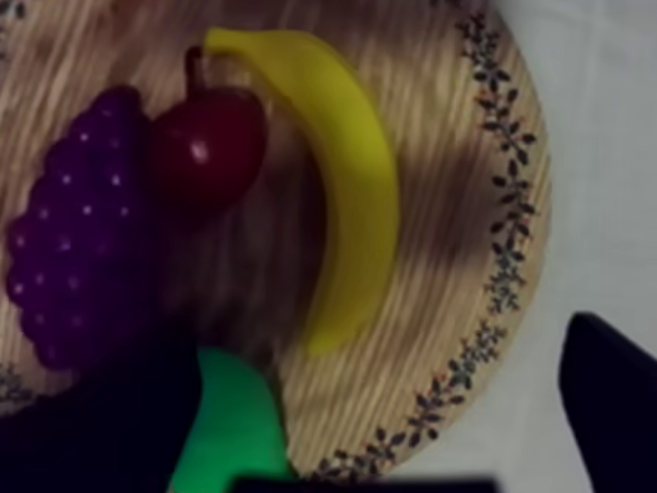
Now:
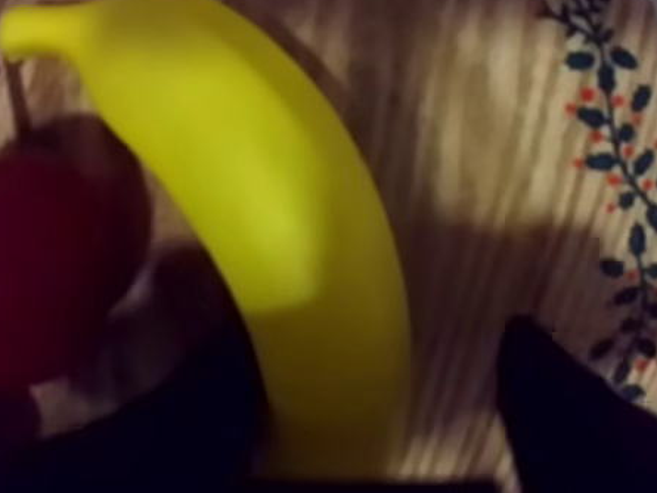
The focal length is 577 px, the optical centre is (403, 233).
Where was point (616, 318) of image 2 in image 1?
[504, 210]
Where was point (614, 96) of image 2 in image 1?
[497, 94]
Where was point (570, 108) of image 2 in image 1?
[475, 99]
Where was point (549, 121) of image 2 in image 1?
[464, 106]
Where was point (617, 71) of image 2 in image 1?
[499, 82]
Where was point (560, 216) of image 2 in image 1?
[470, 153]
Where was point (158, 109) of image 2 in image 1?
[301, 81]
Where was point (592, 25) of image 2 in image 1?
[487, 60]
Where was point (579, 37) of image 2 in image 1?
[480, 65]
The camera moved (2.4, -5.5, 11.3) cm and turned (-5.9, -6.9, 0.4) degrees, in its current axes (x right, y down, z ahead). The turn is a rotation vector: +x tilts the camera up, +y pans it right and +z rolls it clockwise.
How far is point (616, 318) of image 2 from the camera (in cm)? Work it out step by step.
In image 1: (504, 210)
Lens distortion: too large to triangulate
Estimated depth ≈ 12.6 cm
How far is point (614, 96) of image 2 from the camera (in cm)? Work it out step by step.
In image 1: (497, 94)
Lens distortion: too large to triangulate
Estimated depth ≈ 11.1 cm
